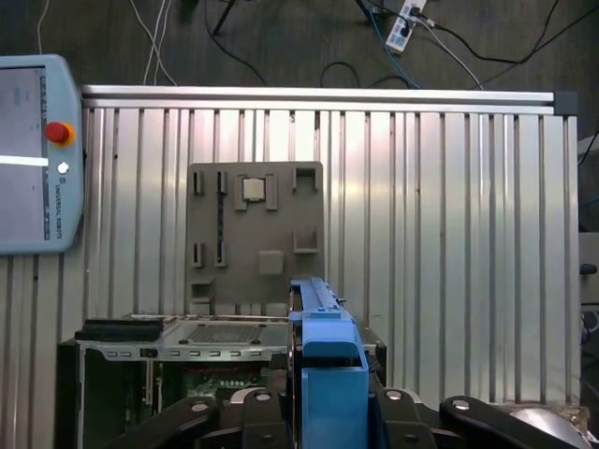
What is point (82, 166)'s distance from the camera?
55.4 centimetres

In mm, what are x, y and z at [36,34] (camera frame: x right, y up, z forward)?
(-1038, 774, 1460)

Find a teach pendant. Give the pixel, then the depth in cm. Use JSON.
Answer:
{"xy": [28, 154], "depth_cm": 54.9}

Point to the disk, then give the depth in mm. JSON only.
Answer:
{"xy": [323, 323], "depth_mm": 131}

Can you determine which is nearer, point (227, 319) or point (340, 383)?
point (340, 383)

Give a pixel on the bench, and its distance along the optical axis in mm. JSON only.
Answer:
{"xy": [449, 235], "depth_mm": 584}

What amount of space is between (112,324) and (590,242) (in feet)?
3.97

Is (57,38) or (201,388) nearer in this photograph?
(201,388)

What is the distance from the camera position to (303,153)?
0.59 metres

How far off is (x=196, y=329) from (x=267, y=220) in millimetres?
192

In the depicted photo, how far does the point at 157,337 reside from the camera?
1.405 feet

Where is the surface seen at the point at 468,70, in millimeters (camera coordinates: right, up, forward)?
(677, 625, 1455)

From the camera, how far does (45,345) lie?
57.3 cm

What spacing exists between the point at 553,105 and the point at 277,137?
44.8 cm

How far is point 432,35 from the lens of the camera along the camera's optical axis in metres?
1.46

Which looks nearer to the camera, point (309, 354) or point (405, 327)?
point (309, 354)

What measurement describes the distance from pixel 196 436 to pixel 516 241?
2.009ft

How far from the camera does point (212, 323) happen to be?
0.51 m

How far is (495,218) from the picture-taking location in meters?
0.58

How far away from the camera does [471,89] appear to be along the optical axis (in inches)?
57.25
